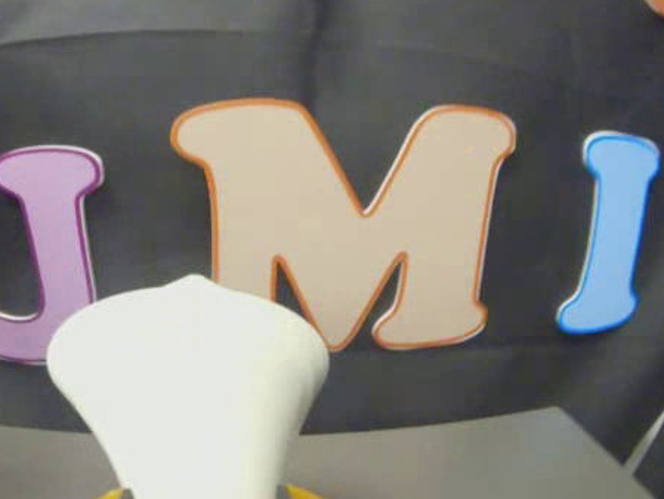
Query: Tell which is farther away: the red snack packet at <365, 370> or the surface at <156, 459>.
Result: Not in view
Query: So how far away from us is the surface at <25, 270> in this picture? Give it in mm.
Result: 447 mm
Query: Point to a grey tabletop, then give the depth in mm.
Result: <515, 484>, 346 mm
